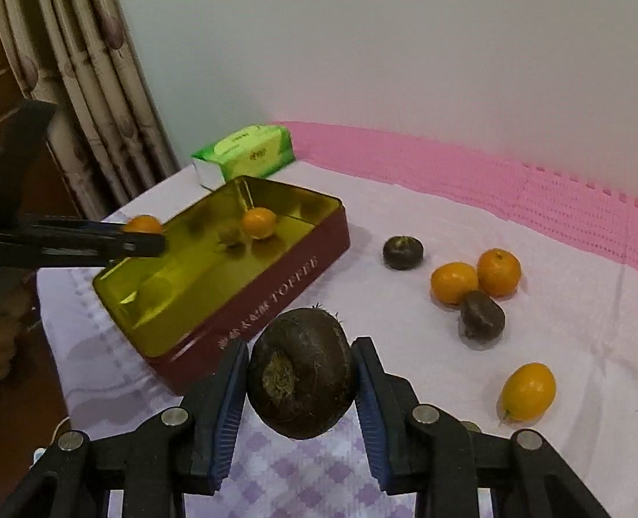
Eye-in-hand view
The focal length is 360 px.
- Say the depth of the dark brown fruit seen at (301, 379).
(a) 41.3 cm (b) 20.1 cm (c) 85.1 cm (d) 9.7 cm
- (d) 9.7 cm
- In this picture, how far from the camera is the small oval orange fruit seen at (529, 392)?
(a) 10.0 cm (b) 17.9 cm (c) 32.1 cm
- (b) 17.9 cm
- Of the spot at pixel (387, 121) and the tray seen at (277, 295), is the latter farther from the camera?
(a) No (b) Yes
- (a) No
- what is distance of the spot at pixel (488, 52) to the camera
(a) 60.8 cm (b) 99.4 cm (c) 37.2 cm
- (c) 37.2 cm
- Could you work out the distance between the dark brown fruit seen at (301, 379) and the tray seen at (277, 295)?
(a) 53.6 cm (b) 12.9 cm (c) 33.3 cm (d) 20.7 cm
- (d) 20.7 cm
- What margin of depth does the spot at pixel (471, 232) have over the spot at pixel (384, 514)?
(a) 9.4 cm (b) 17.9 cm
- (b) 17.9 cm
